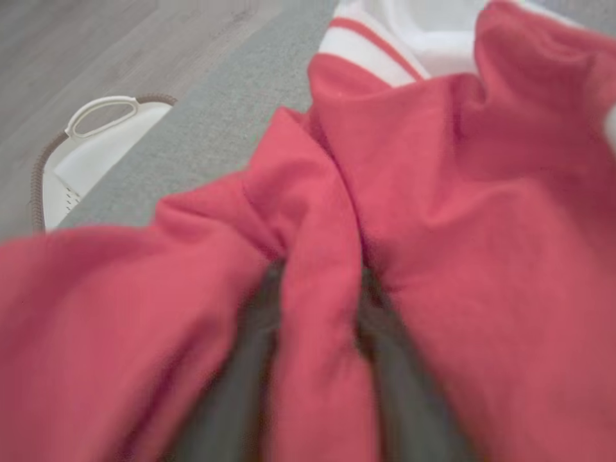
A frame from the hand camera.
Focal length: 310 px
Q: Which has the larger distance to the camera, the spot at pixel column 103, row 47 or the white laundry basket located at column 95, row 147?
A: The spot at pixel column 103, row 47.
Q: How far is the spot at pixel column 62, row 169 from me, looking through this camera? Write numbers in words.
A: Forty-eight centimetres.
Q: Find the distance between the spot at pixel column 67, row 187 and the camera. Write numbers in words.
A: Forty-seven centimetres.
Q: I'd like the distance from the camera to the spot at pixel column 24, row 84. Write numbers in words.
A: Eighty centimetres.
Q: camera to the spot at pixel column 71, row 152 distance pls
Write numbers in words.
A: Forty-eight centimetres.
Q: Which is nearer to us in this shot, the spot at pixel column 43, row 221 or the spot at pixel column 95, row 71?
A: The spot at pixel column 43, row 221.
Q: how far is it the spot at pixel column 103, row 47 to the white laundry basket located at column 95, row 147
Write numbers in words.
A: Fifty-two centimetres.
